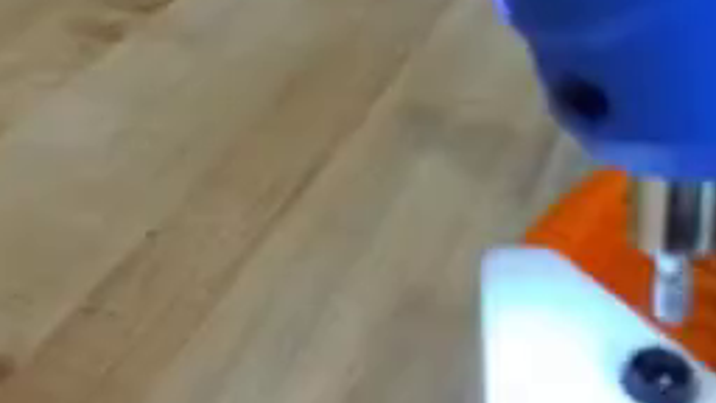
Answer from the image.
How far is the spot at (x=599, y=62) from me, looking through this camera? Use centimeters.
9.4cm

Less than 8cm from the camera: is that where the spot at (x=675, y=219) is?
Nope

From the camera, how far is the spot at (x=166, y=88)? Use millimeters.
502mm

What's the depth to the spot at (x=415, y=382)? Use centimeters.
36.7cm

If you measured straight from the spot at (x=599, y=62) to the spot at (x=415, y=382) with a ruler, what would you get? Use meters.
0.283m

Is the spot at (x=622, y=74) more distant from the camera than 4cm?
Yep

